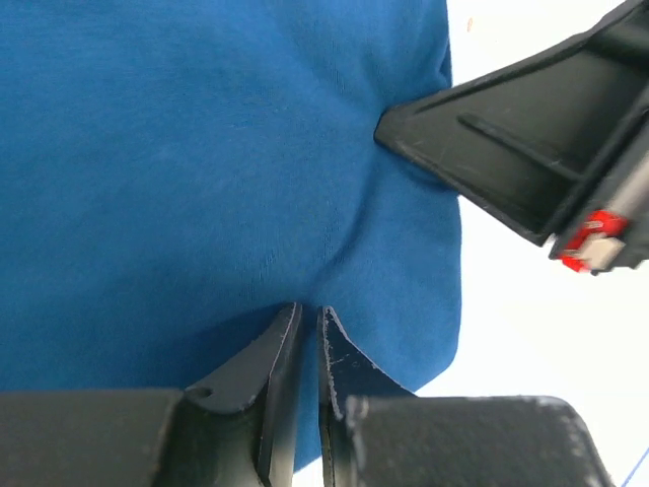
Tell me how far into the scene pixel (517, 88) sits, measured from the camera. 13.1 cm
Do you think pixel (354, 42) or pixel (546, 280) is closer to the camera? pixel (354, 42)
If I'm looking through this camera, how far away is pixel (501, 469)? 3.0 cm
